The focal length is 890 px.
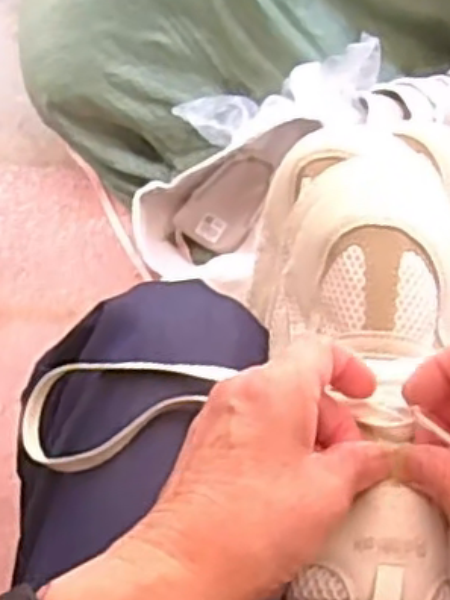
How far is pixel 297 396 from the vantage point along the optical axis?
0.32 m

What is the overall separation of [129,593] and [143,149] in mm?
730

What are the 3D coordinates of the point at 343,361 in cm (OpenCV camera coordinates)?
(4.8, 2.4, 35.9)

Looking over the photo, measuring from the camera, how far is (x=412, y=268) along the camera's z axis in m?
0.40

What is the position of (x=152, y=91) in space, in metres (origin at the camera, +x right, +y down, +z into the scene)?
(-0.074, -0.215, 0.913)

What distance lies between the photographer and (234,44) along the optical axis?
90.7 cm

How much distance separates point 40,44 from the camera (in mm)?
886

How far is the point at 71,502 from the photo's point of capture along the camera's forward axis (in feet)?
1.38

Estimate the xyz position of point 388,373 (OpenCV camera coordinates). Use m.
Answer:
(0.073, 0.032, 0.393)

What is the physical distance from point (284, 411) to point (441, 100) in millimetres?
635

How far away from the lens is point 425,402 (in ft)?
1.17

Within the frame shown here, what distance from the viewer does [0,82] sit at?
3.579 ft

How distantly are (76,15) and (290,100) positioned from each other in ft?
0.74

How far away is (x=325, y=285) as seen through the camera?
41.4 centimetres

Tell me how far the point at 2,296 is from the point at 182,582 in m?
0.73

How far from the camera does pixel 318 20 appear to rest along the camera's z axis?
90.6cm
